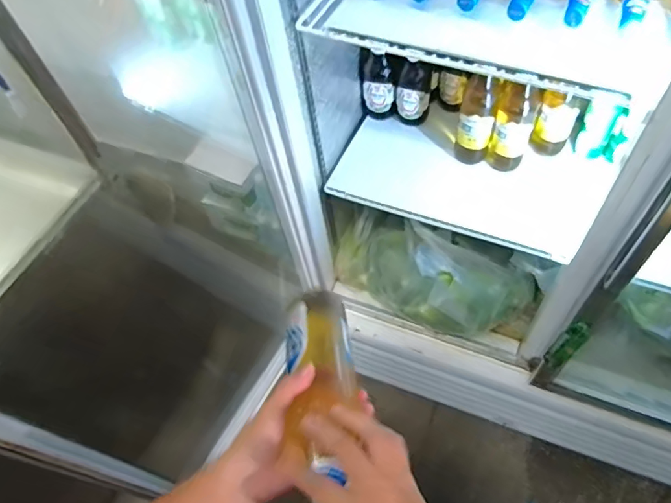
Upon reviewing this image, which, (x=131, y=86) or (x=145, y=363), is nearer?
(x=131, y=86)

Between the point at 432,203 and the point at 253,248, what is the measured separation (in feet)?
3.59

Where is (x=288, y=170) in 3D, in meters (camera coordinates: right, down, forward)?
(-0.080, -0.141, 0.886)

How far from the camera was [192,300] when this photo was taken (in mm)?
1725

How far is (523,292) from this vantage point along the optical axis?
1.06 meters

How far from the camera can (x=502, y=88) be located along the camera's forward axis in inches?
34.98

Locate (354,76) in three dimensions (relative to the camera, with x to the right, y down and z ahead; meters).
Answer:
(0.045, -0.359, 1.037)

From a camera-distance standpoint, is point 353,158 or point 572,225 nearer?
point 572,225

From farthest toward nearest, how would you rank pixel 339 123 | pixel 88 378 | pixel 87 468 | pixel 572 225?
1. pixel 88 378
2. pixel 339 123
3. pixel 572 225
4. pixel 87 468

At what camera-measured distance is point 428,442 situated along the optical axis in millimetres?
1441

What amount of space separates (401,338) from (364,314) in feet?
0.38

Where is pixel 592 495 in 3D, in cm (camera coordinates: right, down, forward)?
(73.0, 69.2, 123.3)

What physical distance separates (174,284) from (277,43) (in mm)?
1153

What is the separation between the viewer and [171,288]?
1.71 metres

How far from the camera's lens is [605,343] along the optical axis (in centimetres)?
112.4

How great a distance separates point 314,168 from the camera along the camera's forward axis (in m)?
0.97

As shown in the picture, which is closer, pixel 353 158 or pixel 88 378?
pixel 353 158

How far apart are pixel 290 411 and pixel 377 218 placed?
816mm

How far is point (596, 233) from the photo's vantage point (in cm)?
69.9

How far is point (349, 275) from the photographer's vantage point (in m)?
1.25

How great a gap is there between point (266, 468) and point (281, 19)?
0.61m

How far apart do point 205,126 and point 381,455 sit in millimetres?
1588

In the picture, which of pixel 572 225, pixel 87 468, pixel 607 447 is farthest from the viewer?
pixel 607 447
